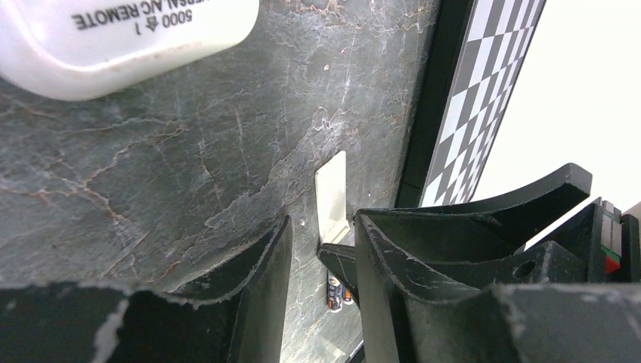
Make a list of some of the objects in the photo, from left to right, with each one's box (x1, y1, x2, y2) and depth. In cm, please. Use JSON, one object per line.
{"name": "white plastic container", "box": [0, 0, 259, 101], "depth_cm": 4.8}
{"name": "white plastic container", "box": [315, 150, 350, 244], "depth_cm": 17.1}
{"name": "checkerboard calibration board", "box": [420, 0, 545, 206], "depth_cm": 26.7}

